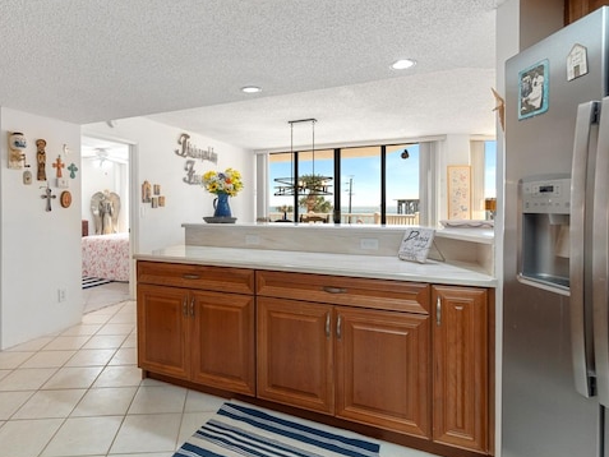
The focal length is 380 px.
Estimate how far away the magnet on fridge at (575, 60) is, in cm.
111.3
